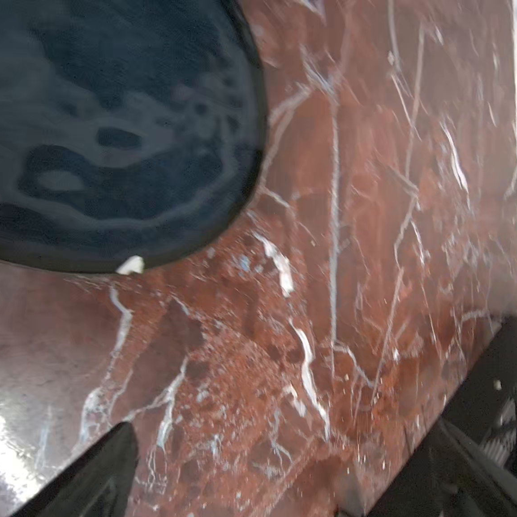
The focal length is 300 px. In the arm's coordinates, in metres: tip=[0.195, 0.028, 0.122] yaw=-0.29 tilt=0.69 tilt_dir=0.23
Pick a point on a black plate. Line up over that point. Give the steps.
Black plate: at (62, 127)
Going straight down, the gripper lands at: (173, 329)
Error right in the picture ≈ -0.048 m
Error up in the picture ≈ 0.104 m
Picture right, in the arm's axes = (cos(yaw), sin(yaw)) = (cos(-0.29), sin(-0.29)) = (0.958, -0.286)
Picture up, in the arm's axes = (-sin(yaw), cos(yaw)) = (0.286, 0.958)
Move = error right × picture right + error up × picture up = -0.048 × (0.958, -0.286) + 0.104 × (0.286, 0.958) = (-0.016, 0.113) m
Target = tip + move = (0.195, 0.028) + (-0.016, 0.113) = (0.179, 0.141) m
Distance to move = √((-0.016)² + 0.113²) = 0.114 m
Lined up to begin with (within 0.02 m)? 0.114 ≥ 0.02, so no
